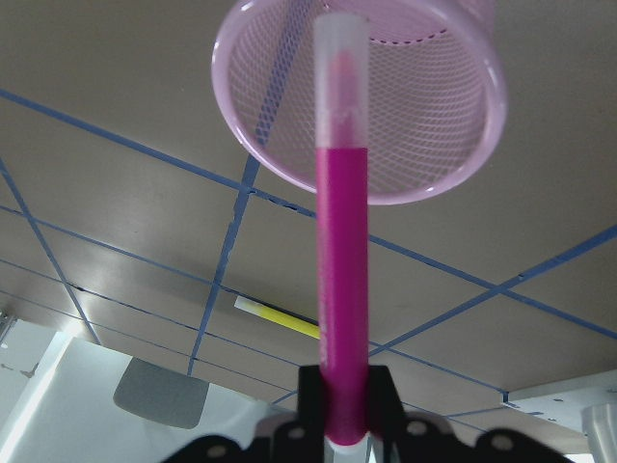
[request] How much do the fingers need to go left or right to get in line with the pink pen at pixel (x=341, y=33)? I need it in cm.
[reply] left: 0.3
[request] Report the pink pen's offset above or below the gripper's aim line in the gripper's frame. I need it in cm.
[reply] up: 11.6
